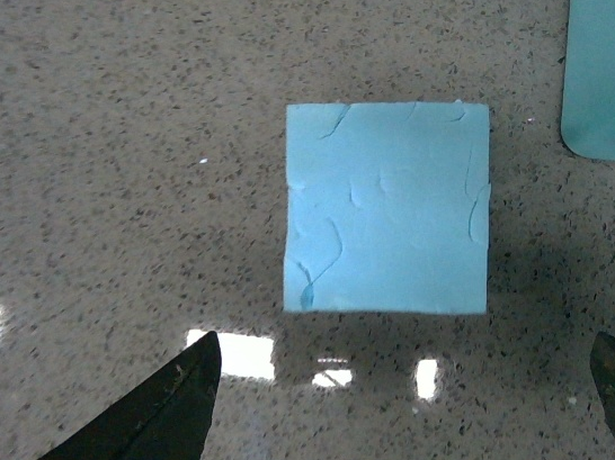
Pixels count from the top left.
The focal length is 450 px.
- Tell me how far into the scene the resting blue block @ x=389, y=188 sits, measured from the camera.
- Approx. 12 centimeters.
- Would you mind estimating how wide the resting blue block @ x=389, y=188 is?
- Approx. 5 centimeters.
